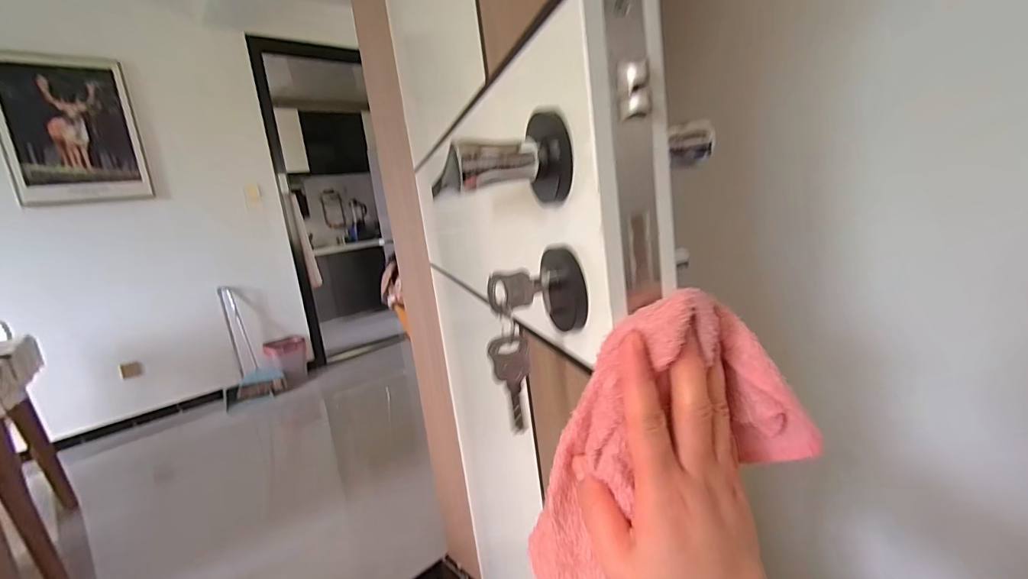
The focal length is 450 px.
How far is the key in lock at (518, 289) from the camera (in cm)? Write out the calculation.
Edges: (487, 290), (542, 290)
Actual span ≈ 3.3 cm
Span in pixels = 542 − 487 = 55 px
Distance = focal length × actual span ÷ span in pixels = 450 × 3.3 ÷ 55 = 27.0 cm
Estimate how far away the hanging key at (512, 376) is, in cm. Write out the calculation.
Edges: (495, 337), (524, 429)
Actual span ≈ 6.0 cm
Span in pixels = √((524 − 495)² + (429 − 337)²) = 96 px
Distance = focal length × actual span ÷ span in pixels = 450 × 6.0 ÷ 96 = 28.1 cm
